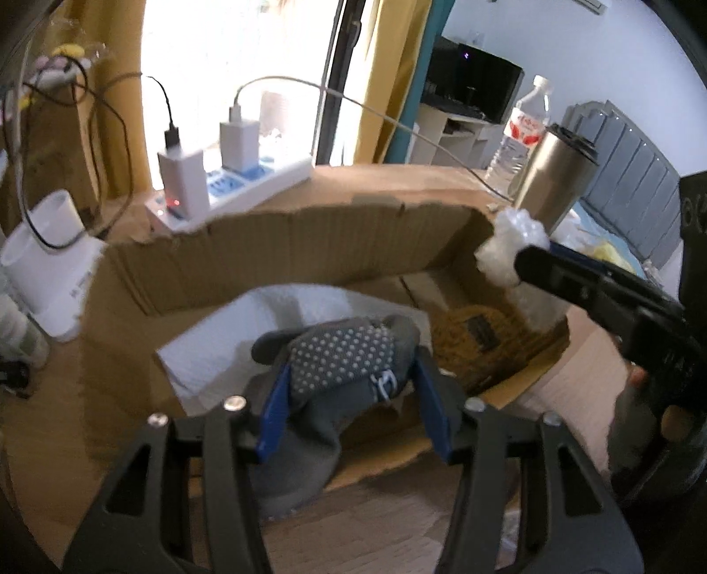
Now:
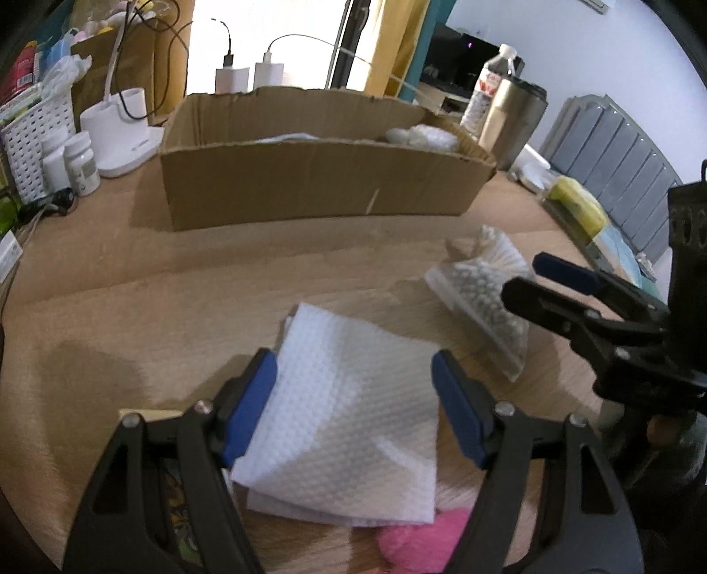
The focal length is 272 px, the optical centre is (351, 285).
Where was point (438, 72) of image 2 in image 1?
[435, 86]
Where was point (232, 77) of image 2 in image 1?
[178, 169]
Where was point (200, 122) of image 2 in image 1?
[136, 283]
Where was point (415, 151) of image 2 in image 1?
hidden
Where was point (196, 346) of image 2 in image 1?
out of view
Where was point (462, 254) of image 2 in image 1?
hidden
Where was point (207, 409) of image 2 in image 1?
on the gripper
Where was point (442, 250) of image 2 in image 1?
hidden
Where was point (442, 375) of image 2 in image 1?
on the gripper
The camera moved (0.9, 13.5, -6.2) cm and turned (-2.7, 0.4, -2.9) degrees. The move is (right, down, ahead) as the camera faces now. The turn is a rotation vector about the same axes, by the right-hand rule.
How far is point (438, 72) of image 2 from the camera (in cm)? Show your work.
Same point in image 1: (435, 86)
Lens distortion: too large to triangulate
Depth by eye ≈ 123.1 cm
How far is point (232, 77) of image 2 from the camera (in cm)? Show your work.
Same point in image 1: (178, 169)
Lens distortion: too large to triangulate
Depth by eye ≈ 21.3 cm
